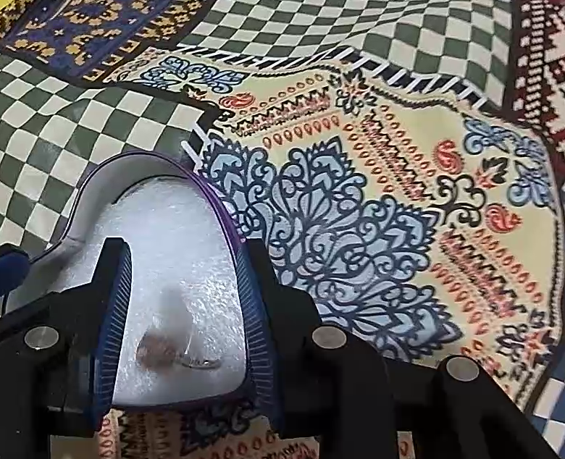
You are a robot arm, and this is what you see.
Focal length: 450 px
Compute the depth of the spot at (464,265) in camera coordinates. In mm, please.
Depth: 168 mm.
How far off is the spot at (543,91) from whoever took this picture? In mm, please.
Close to 226 mm.
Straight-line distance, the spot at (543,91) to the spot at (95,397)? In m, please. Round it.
That's roughly 0.27 m.
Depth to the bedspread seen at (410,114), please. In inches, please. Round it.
Looks like 8 in.
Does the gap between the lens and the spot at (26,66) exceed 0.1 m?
yes
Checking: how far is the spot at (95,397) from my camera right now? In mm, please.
Approximately 68 mm.
